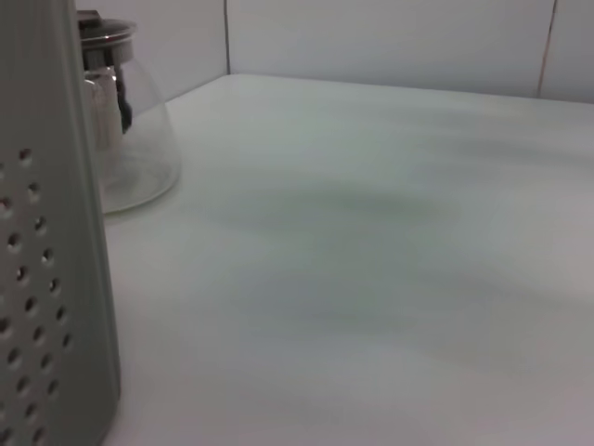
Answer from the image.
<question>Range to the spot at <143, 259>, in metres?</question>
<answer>0.34 m</answer>
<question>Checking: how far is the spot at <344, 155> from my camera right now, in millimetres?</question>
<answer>494 mm</answer>
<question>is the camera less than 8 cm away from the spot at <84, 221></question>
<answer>No</answer>
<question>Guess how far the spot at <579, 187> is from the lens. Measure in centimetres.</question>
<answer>43 cm</answer>
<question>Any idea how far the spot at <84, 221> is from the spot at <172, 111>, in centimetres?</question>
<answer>46 cm</answer>
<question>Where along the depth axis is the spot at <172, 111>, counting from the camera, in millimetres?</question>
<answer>613 mm</answer>
